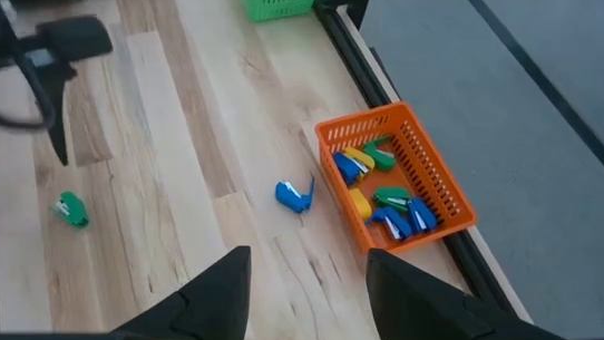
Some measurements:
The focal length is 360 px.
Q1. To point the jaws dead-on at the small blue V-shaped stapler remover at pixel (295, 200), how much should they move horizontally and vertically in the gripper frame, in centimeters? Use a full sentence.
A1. Move the gripper 1.0 cm to the right and 8.0 cm down.

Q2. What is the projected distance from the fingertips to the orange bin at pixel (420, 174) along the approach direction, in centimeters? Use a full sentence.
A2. Projected onto the approach axis, the distance from the fingertips to the orange bin at pixel (420, 174) comes to 29.0 cm.

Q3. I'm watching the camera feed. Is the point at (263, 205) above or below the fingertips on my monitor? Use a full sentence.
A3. The point at (263, 205) appears above the fingertips in the photo.

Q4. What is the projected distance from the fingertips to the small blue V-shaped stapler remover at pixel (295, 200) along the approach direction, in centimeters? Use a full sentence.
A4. Projected onto the approach axis, the distance from the fingertips to the small blue V-shaped stapler remover at pixel (295, 200) comes to 26.7 cm.

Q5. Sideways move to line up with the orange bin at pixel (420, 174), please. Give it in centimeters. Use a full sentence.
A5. To line the gripper up with the orange bin at pixel (420, 174), it needs to move 15.0 cm to the right.

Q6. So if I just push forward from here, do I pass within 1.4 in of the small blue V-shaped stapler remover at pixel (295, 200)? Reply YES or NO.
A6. NO.

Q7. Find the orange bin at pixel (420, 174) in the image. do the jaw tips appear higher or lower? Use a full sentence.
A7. The jaw tips are lower in the image.

